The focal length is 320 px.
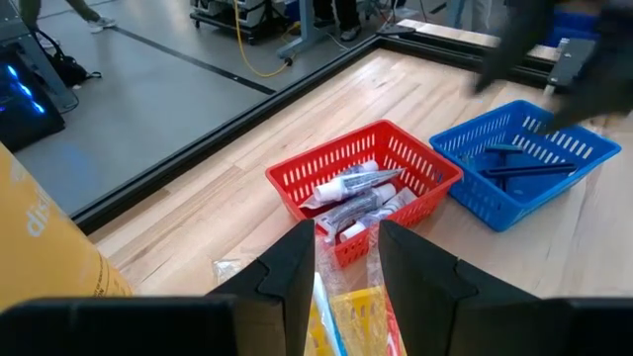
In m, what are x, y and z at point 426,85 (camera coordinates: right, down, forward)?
(0.174, -0.155, 0.518)

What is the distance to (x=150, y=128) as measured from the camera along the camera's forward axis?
6.355 ft

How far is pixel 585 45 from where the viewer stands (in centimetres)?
54.0

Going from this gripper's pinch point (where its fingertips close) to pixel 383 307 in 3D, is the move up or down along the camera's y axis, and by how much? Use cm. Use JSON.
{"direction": "down", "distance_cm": 6.0}

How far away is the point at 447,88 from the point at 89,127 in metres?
2.199

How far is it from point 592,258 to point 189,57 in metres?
2.919

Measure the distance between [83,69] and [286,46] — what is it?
156.8 cm

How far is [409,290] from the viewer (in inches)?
3.06

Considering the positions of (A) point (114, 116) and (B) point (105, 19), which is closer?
(A) point (114, 116)

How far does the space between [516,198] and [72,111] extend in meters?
2.612

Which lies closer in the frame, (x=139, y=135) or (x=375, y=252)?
(x=375, y=252)

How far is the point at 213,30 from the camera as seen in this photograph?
3066mm

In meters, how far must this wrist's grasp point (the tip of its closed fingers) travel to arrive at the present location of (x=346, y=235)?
0.175

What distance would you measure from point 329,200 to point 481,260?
5.82 inches

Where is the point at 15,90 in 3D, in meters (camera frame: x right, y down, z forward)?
(-1.685, -0.501, 1.760)

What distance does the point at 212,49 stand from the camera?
274.5 centimetres

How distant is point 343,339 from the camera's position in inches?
7.38

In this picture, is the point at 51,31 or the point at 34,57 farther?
the point at 51,31

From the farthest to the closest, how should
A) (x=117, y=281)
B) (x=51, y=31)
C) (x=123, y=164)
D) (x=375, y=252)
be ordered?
(x=51, y=31) → (x=123, y=164) → (x=375, y=252) → (x=117, y=281)

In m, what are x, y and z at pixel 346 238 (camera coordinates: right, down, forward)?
(0.024, 0.051, 0.283)

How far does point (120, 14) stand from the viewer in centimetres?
352.0

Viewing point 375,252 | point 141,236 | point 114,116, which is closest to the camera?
point 375,252

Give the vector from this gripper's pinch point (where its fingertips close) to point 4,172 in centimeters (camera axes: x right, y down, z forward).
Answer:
(-15.2, -2.3, 3.3)

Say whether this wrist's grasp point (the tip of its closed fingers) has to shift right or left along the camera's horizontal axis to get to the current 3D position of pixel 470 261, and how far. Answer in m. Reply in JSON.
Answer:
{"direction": "right", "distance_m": 0.124}

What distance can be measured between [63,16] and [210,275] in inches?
182.28

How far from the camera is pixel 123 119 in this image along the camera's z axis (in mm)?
2020

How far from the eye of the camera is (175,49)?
2769 millimetres
